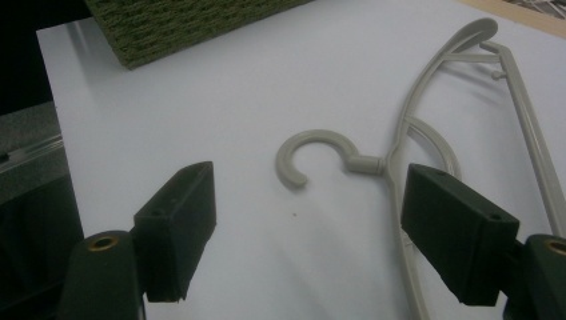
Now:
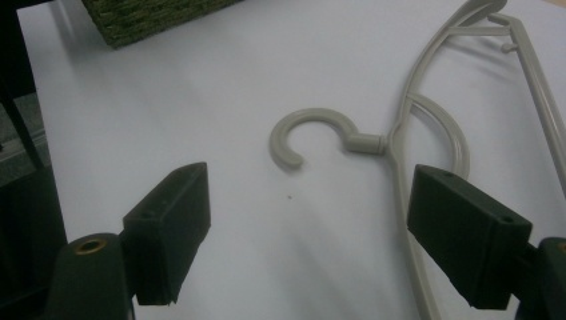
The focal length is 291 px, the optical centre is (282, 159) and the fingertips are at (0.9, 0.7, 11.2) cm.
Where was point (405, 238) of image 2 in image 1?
[401, 254]
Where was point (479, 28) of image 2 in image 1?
[472, 55]
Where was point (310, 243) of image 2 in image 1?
[312, 257]
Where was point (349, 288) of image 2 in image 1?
[348, 299]
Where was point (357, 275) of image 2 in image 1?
[356, 287]
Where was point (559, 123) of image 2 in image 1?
[544, 146]
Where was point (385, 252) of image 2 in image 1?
[382, 267]
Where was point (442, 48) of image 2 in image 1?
[437, 73]
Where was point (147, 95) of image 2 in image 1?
[160, 114]
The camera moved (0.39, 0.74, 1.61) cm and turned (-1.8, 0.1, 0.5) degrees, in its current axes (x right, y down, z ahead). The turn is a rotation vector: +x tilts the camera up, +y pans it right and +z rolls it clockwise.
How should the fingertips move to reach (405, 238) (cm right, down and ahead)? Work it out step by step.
In image 1: (401, 254)
Lens distortion: small
With the camera's turn undone = (401, 254) rotated by (1.8, -0.1, -0.5) degrees = (400, 243)
Parallax in x = 400 - 405 = -5 px, too small to triangulate
Depth by eye ≈ 16.8 cm
Right of the camera = (x - centre x) × depth / focal length = (405 - 282) × 16.8 / 291 = 7.1 cm
Down from the camera = (y - centre y) × depth / focal length = (238 - 159) × 16.8 / 291 = 4.6 cm
Offset = (right, down, depth) - fingertips = (7.1, 4.6, 16.8) - (0.9, 0.7, 11.2) = (6.2, 3.9, 5.6) cm
Is that point where the fingertips would close? no
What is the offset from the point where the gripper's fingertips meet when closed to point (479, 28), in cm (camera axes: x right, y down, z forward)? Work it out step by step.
In image 1: (472, 55)
Lens distortion: small
With the camera's turn undone = (472, 55) rotated by (1.8, -0.1, -0.5) degrees = (473, 43)
Parallax in y = 43 - 28 = 15 px
Pixels from centre = 43 - 159 = -116 px
Depth = (focal length × move down - pixels from centre × move ahead) / parallax = (291 × 0.74 - (-116) × 1.61) / 15 = (215.34 - (-186.76)) / 15 = 402.1 / 15 = 26.8 cm
Right of the camera ≈ 18.4 cm
Down from the camera ≈ -12.2 cm
Offset = (right, down, depth) - fingertips = (18.4, -12.2, 26.8) - (0.9, 0.7, 11.2) = (17.5, -12.9, 15.6) cm
Is that point where the fingertips would close? no
